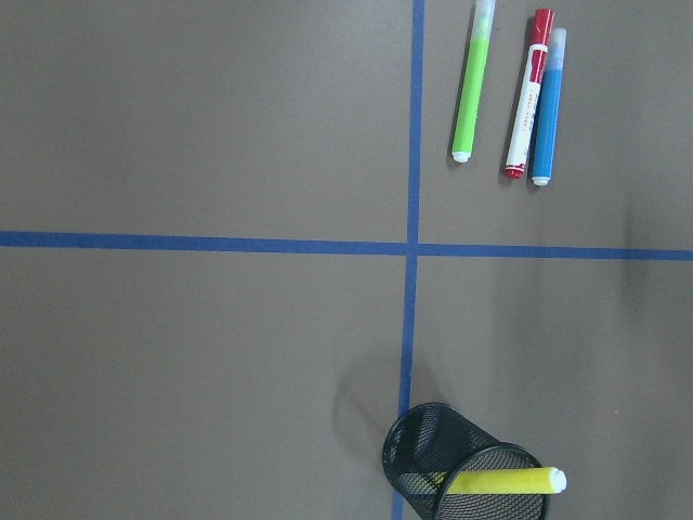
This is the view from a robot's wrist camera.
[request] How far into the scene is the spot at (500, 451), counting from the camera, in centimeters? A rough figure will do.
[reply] Roughly 34 cm from the viewpoint.
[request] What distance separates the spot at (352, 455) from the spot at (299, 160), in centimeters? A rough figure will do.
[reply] Roughly 24 cm in a straight line.
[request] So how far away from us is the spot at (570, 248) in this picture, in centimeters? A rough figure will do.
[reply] I'd say 46 cm.
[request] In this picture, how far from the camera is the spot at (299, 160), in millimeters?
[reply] Somewhere near 375 mm.
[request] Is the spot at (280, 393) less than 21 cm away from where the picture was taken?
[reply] nope
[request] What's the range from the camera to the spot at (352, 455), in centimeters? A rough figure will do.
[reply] Approximately 40 cm.
